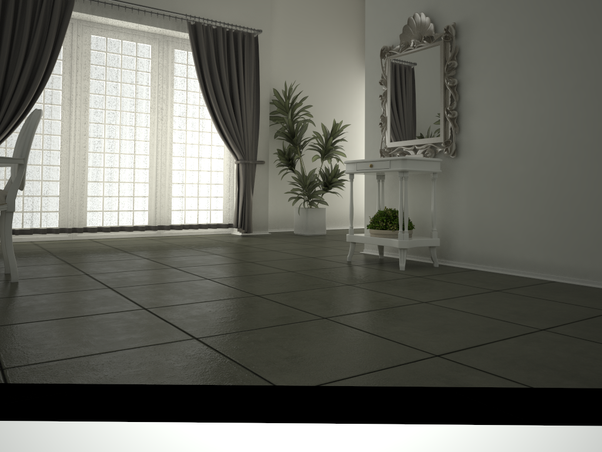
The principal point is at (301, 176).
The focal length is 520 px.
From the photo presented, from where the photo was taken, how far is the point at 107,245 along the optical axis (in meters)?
5.22

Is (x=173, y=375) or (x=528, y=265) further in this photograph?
(x=528, y=265)

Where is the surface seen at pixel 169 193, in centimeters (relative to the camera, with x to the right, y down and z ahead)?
(-155, 19, 611)

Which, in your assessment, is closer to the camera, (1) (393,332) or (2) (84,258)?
(1) (393,332)

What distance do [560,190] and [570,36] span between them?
0.96 meters

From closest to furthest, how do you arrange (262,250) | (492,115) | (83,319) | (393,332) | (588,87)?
(393,332) < (83,319) < (588,87) < (492,115) < (262,250)

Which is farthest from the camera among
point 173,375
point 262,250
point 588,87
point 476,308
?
point 262,250

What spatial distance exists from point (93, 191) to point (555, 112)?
4553 mm

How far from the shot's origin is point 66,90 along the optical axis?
557 cm

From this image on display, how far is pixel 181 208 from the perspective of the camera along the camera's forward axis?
618cm

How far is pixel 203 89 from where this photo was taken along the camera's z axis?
6.23 metres

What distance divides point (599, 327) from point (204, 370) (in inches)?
62.8

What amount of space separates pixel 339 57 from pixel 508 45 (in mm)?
4710

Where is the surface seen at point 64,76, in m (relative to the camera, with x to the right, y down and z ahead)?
(-2.51, -1.07, 5.50)

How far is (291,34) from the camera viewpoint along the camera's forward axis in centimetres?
762

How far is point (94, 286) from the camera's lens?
294 centimetres

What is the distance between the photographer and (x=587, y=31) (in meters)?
3.14

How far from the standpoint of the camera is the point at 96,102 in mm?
5689

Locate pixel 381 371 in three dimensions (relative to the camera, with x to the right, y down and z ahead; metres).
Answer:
(0.24, 0.58, 1.56)

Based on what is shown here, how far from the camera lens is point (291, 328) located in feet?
6.70

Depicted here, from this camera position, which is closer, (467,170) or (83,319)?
(83,319)

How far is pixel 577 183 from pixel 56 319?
2938 mm

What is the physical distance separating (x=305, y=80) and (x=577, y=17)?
191 inches
